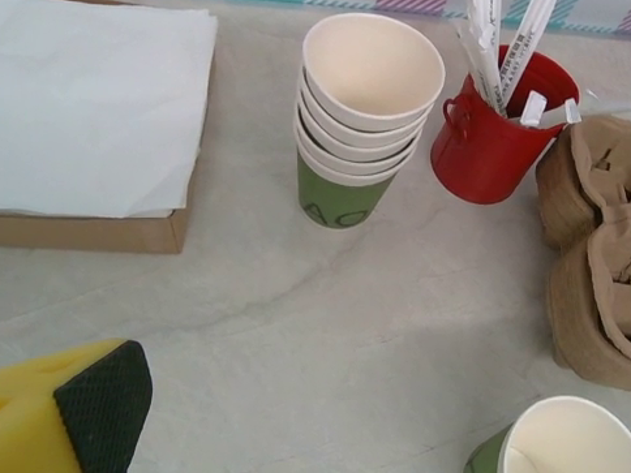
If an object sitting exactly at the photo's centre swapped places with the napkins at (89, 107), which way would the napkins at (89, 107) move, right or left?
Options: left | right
right

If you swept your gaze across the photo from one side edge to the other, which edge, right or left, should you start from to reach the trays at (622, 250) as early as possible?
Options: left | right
right

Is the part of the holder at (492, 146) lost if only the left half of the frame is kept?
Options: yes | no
yes

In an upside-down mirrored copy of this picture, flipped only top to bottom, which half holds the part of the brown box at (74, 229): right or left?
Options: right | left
left

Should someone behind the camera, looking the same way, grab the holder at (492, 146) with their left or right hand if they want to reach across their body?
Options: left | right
left

